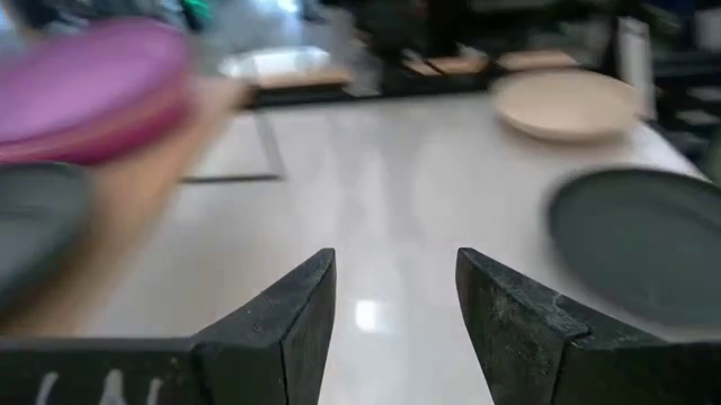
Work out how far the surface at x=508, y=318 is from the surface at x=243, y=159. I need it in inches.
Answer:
21.5 in
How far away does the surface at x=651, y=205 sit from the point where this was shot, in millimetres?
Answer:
390 mm
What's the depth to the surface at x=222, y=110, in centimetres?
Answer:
35.8 cm
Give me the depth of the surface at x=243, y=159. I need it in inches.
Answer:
22.2 in
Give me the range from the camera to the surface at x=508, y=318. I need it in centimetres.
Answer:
7.3 cm
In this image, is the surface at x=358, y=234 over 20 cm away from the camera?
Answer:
Yes
